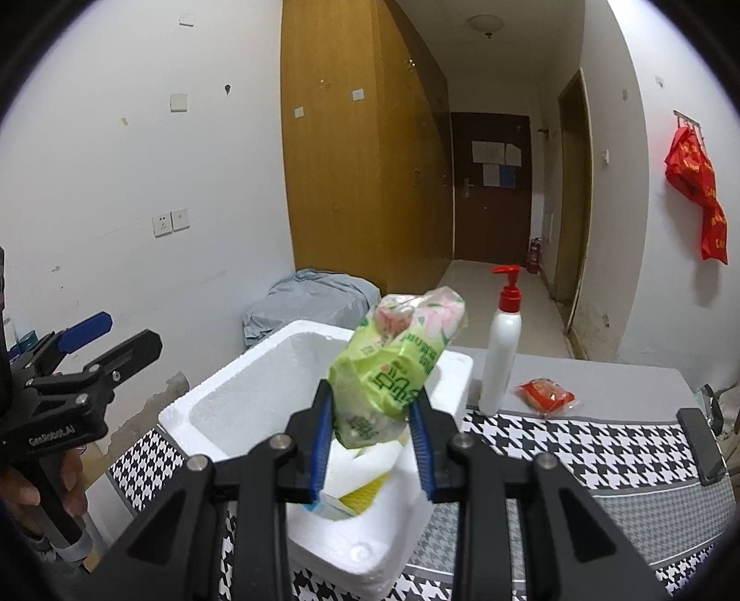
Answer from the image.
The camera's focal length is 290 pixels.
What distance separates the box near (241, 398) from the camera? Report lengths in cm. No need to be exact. 21 centimeters
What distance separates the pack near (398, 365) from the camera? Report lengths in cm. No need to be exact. 10 centimeters
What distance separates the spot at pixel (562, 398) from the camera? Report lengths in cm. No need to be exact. 32 centimeters
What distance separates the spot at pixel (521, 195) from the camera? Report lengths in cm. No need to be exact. 304 centimeters
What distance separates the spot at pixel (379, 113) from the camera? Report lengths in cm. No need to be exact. 114 centimeters
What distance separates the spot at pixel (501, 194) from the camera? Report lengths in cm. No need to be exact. 315 centimeters
